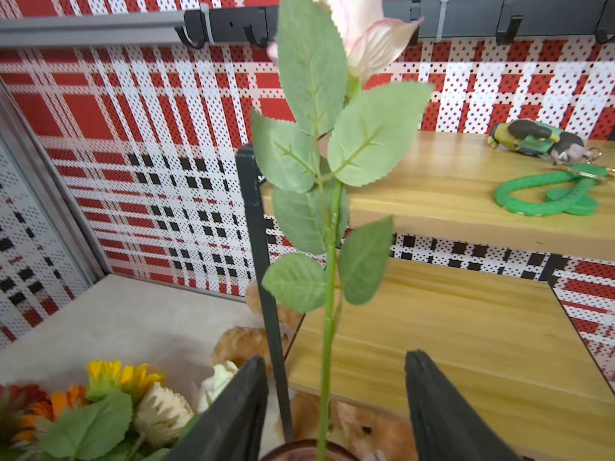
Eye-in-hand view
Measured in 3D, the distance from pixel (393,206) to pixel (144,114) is 0.48 m.
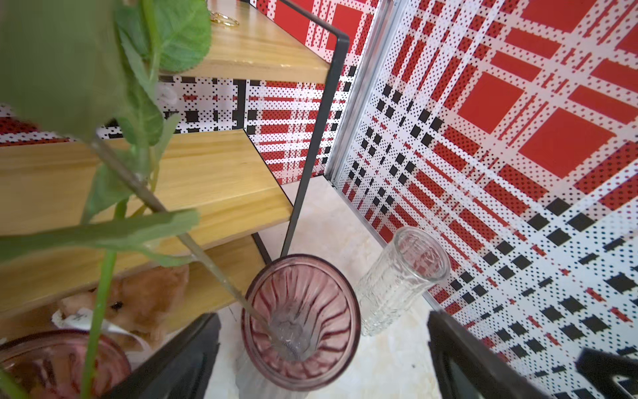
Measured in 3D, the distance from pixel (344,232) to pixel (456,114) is 0.32 m.
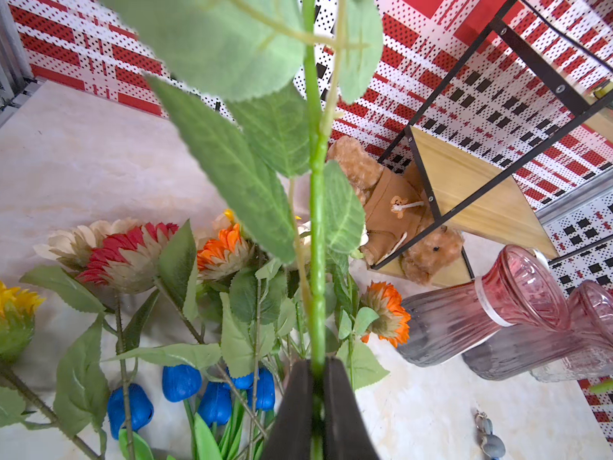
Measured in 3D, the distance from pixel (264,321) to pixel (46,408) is 0.19 m.
